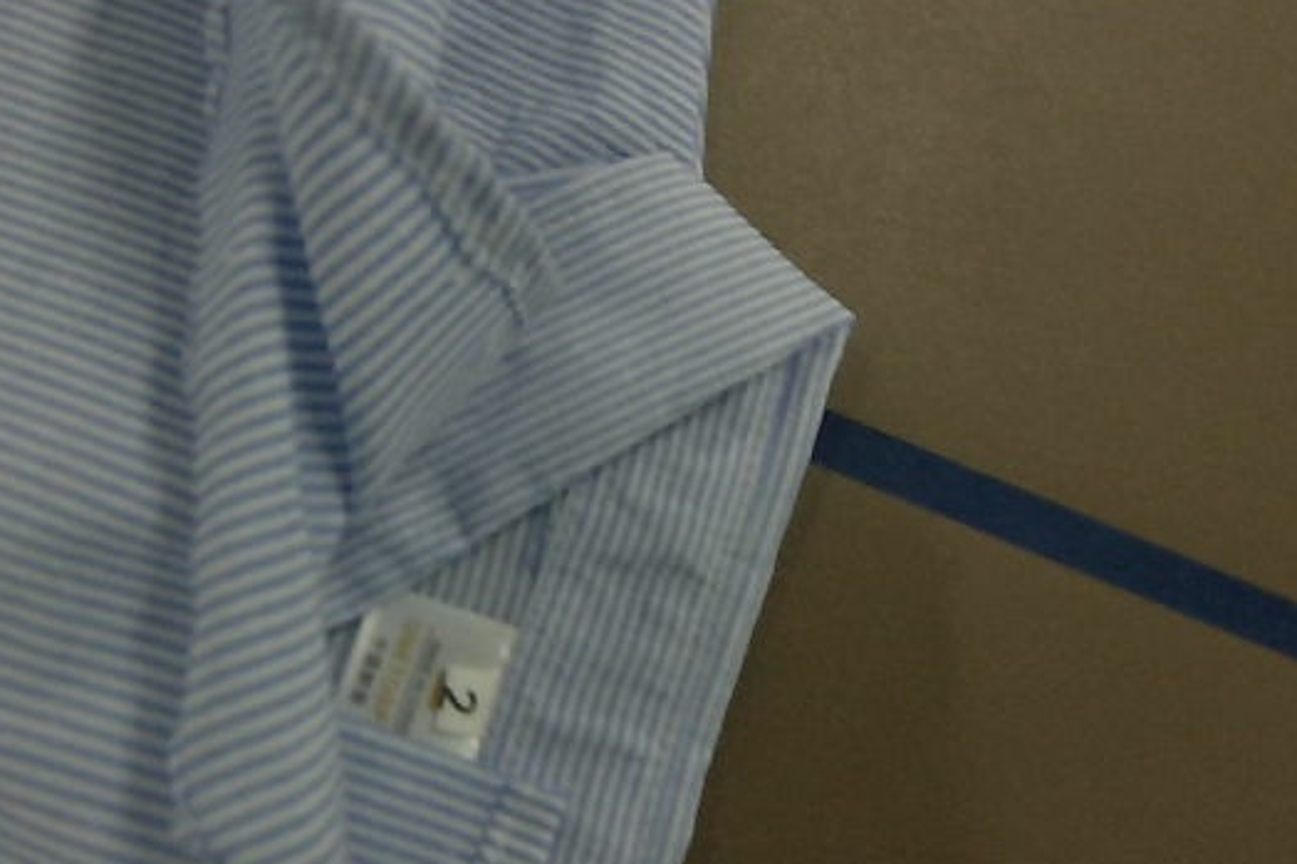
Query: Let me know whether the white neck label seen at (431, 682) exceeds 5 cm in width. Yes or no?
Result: no
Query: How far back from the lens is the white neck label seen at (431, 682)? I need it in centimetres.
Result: 17.7
